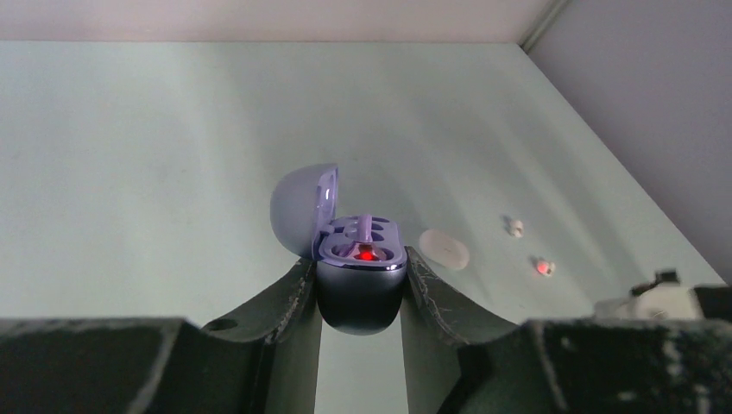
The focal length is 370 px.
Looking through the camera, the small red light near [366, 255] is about 4.2 inches away.
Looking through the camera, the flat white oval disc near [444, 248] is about 19.1 inches away.
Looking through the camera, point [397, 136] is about 22.5 inches away.
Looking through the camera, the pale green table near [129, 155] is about 16.0 inches away.
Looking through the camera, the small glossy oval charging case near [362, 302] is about 4.2 inches away.
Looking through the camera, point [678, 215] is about 29.3 inches away.
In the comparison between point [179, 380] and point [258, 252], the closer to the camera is point [179, 380].
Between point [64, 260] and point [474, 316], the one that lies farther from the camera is point [64, 260].
